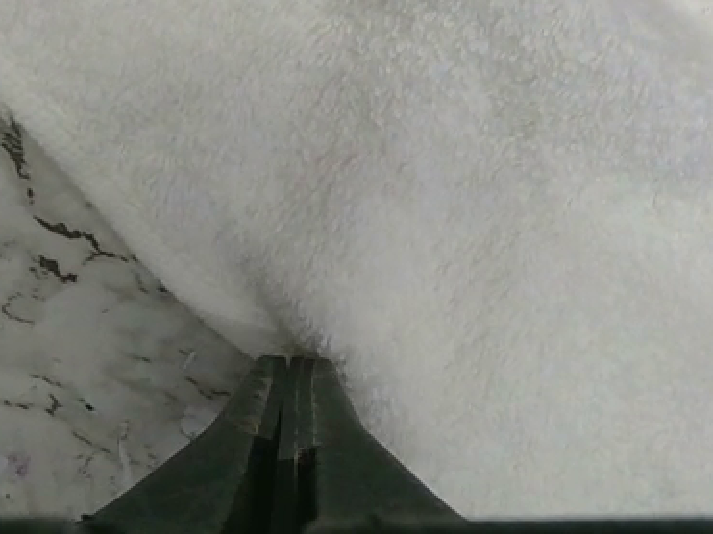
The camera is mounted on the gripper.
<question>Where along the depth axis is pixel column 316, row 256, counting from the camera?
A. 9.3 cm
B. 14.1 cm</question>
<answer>B.</answer>
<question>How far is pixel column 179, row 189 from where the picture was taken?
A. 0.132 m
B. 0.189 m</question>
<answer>A.</answer>
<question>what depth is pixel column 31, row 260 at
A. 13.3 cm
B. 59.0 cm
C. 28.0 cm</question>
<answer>A.</answer>
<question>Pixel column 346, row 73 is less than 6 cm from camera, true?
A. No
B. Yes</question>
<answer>A.</answer>
